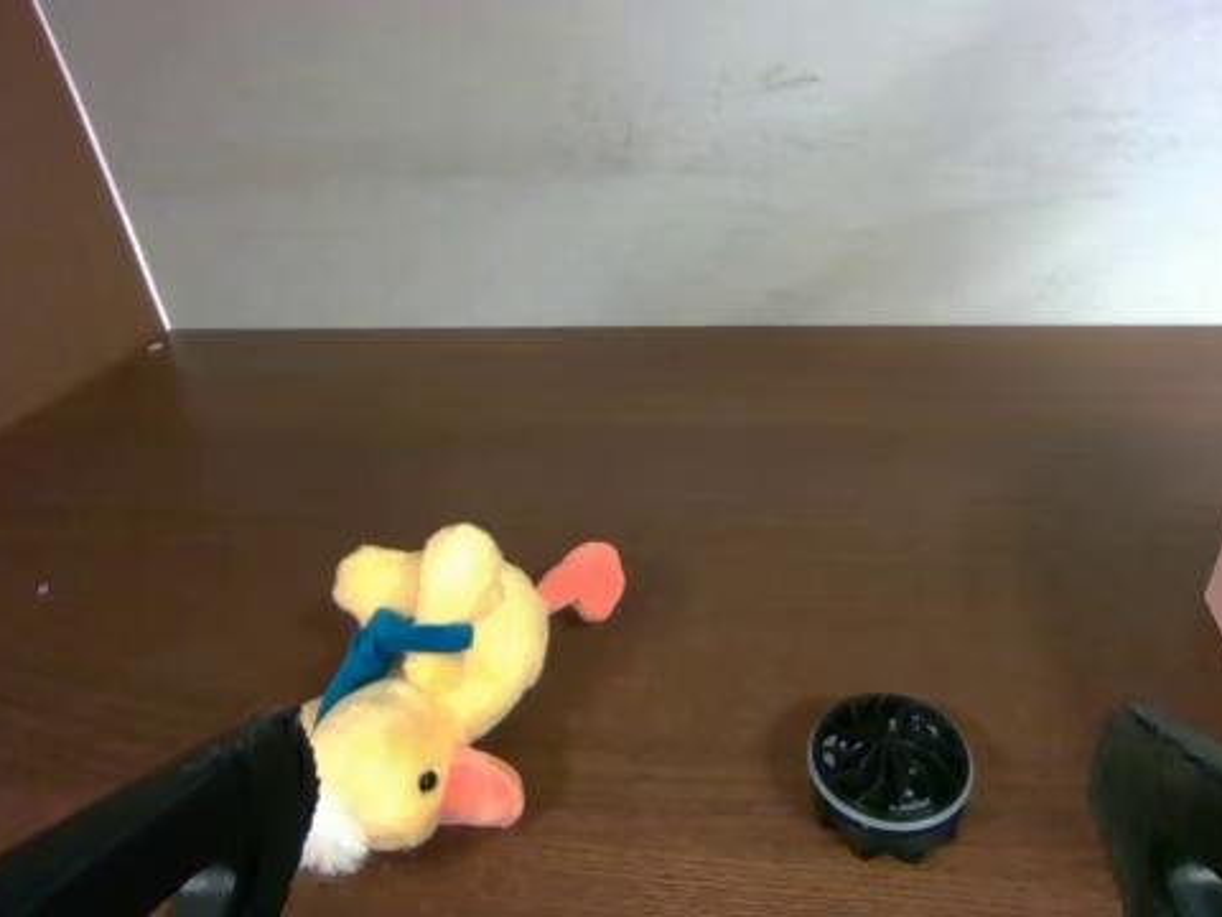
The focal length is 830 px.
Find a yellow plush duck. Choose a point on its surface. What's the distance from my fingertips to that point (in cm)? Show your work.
Where the fingertips would meet: at (701, 753), depth ≈ 9.5 cm
Yellow plush duck: at (446, 607), depth ≈ 27.6 cm
Forward = object depth - fingertip depth = 27.6 - 9.5 = 18.1 cm
Right of the fingertips ≈ -8.7 cm
Down from the fingertips ≈ 1.5 cm
Straight-line distance = √(forward² + right² + down²) = √(18.1² + (-8.7)² + 1.5²) = 20.1 cm
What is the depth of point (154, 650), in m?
0.362
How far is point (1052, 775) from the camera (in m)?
0.282
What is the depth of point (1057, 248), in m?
0.572
